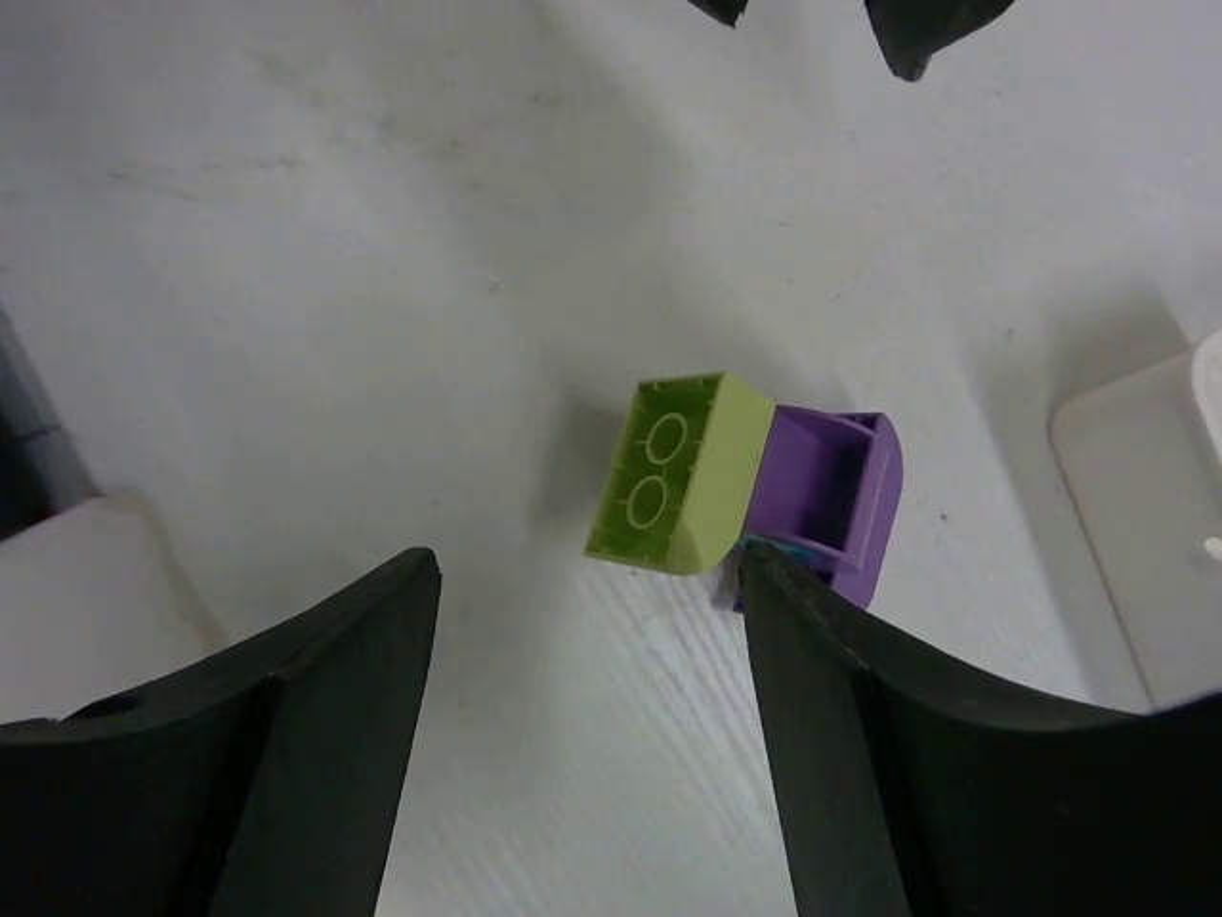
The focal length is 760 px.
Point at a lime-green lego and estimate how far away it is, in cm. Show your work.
Position in the image: (680, 482)
Edge pixels: (654, 568), (716, 375)
Size in the image = √((716 - 654)² + (568 - 375)²) = 203 px
Real size ≈ 4.5 cm
Distance = focal length · real size / size in the image = 760 · 4.5 / 203 = 16.8 cm
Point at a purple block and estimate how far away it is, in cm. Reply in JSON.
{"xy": [825, 497], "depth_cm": 18.2}
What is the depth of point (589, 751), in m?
0.21
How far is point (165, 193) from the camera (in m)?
0.20
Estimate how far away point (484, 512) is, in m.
0.21
